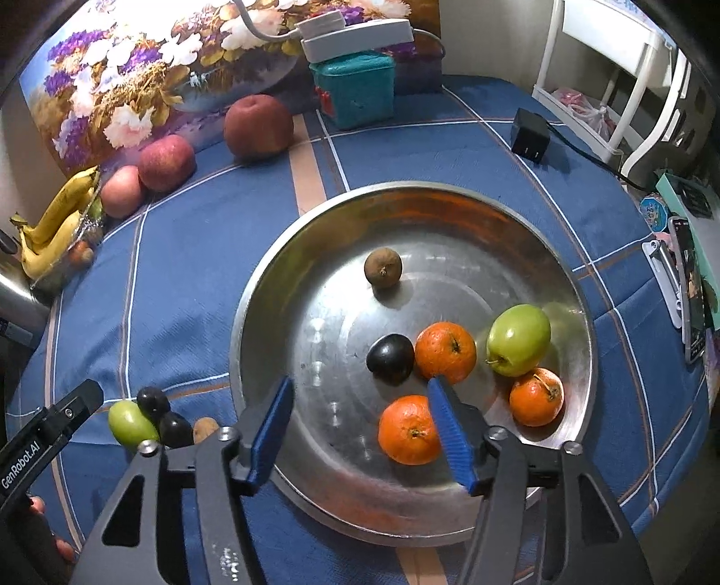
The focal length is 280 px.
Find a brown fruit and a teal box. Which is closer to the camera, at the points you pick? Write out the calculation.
Brown fruit: at (383, 265), depth ≈ 17.4 cm
Teal box: at (353, 86), depth ≈ 21.6 cm
Depths: 17.4 < 21.6
Closer: brown fruit
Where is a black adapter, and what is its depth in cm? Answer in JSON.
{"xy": [528, 135], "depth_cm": 21.2}
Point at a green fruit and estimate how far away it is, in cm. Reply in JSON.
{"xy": [518, 340], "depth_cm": 13.7}
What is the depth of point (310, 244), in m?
0.185
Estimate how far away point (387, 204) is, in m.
0.191
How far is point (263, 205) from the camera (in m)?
0.230
